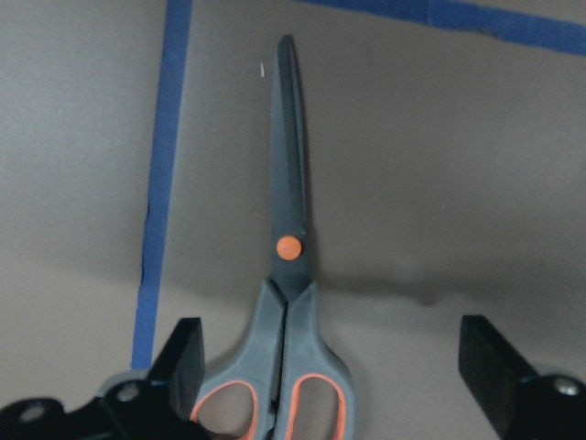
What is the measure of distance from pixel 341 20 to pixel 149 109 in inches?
3.34

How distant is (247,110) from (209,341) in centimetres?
10.3

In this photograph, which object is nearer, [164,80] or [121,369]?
[164,80]

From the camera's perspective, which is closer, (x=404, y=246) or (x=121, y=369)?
(x=404, y=246)

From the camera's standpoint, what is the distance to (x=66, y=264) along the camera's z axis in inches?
7.58

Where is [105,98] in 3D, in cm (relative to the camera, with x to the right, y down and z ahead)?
(-7.9, -5.0, 17.5)

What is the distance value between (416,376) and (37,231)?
0.180 metres

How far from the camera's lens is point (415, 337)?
0.182 metres

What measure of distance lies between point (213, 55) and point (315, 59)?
4.1 centimetres

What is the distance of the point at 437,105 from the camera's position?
16.5 centimetres

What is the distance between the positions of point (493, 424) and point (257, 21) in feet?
0.518

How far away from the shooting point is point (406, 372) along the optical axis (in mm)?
185

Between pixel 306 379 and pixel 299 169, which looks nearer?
pixel 299 169

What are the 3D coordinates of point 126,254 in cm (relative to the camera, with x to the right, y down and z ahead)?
(-7.6, 1.6, 18.9)

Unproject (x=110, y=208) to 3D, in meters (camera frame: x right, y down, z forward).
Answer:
(-0.082, -0.005, 0.185)

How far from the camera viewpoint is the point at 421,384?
7.26 inches

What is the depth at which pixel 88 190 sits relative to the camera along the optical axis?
0.604ft

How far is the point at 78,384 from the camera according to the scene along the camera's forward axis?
199 millimetres

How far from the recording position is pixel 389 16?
0.158 m

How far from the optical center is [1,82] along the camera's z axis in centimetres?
17.8

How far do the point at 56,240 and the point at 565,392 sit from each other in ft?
0.645
